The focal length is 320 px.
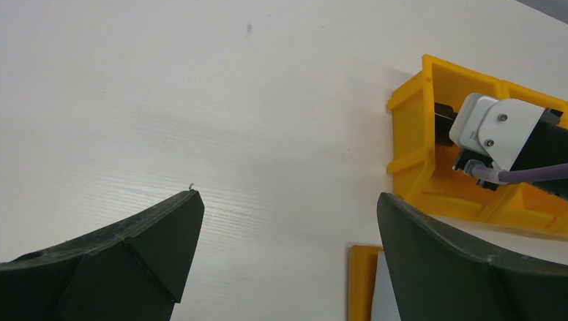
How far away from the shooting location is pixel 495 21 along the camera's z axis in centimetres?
54.3

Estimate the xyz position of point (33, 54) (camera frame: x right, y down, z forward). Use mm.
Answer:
(-239, -101, 313)

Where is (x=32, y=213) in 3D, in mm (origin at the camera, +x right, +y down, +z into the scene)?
(-213, 45, 276)

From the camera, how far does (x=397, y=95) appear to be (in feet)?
1.309

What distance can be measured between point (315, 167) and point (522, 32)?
507 mm

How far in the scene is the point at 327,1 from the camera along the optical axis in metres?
0.440

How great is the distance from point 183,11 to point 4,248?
28.8 centimetres

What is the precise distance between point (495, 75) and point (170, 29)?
49.4 cm

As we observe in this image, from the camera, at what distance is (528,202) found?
0.425m

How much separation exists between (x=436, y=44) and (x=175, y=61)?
385mm

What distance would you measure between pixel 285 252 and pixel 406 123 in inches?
8.13

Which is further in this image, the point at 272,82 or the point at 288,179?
the point at 272,82

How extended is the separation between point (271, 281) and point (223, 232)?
68 millimetres

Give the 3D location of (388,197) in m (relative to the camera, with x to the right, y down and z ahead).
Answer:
(0.044, 0.015, 0.131)

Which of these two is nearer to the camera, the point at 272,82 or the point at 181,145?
the point at 181,145

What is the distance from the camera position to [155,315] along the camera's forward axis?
10.5 cm

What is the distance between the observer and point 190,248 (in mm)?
137

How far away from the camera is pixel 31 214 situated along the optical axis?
276 millimetres

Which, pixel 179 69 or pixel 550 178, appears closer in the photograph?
pixel 550 178

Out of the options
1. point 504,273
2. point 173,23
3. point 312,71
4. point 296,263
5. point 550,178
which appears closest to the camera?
point 504,273

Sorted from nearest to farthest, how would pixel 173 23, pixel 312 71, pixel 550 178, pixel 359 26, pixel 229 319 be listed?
pixel 550 178, pixel 229 319, pixel 173 23, pixel 312 71, pixel 359 26

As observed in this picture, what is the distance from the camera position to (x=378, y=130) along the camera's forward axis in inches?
15.89

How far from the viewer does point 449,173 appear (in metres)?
0.410
